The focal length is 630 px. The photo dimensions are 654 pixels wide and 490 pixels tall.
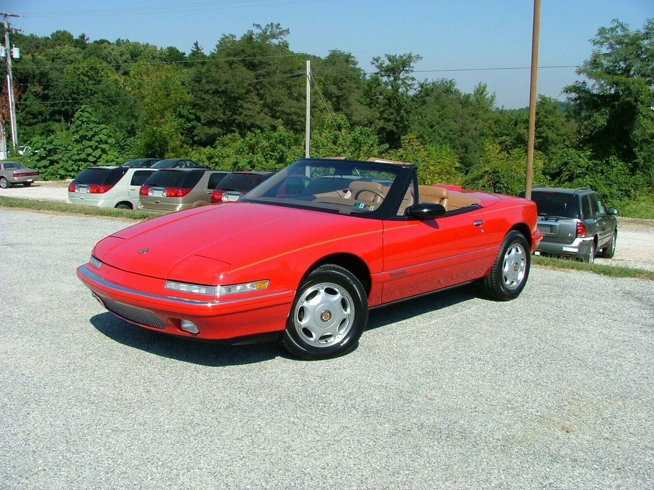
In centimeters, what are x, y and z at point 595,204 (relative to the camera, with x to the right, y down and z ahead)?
(573, -86, 1349)

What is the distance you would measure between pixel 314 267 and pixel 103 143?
3609 centimetres

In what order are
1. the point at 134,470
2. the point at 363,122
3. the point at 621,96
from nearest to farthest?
the point at 134,470, the point at 621,96, the point at 363,122

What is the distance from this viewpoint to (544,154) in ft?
208

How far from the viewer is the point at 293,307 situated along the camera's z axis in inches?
172

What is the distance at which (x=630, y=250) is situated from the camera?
18.9 metres

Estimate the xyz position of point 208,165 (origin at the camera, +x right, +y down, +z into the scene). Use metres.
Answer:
(-7.18, -4.80, 38.22)

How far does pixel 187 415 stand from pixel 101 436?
0.48 meters

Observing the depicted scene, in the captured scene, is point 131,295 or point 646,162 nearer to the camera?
point 131,295

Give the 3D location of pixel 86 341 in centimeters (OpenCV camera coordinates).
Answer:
(-182, 74, 480)

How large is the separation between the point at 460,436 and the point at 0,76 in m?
72.2

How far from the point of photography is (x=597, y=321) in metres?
5.89

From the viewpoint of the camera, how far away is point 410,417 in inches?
144

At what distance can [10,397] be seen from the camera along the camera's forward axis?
12.3 ft

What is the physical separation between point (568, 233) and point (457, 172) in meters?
19.4

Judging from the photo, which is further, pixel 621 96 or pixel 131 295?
pixel 621 96

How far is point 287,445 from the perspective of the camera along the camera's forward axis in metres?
3.27

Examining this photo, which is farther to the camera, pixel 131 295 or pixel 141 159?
pixel 141 159

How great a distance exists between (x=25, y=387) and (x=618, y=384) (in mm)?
3897

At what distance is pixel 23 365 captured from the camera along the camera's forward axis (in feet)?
14.1

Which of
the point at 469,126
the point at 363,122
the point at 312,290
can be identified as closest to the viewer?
the point at 312,290

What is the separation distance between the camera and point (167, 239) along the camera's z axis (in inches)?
181

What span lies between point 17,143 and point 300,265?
162ft
